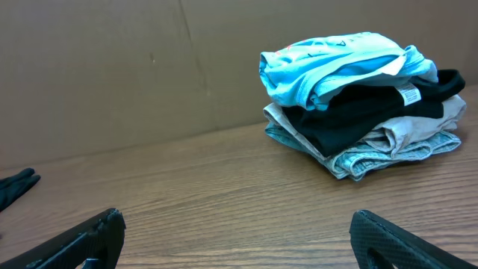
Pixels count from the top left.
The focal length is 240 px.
**Would a move to the left bring the gripper in line with the black garment seen at (364, 105)? True or false?**
false

**How much more forward travel do the fingers need to be level with the black garment seen at (364, 105)? Report lengths in centimeters. No need to be exact. Just the number.**
24

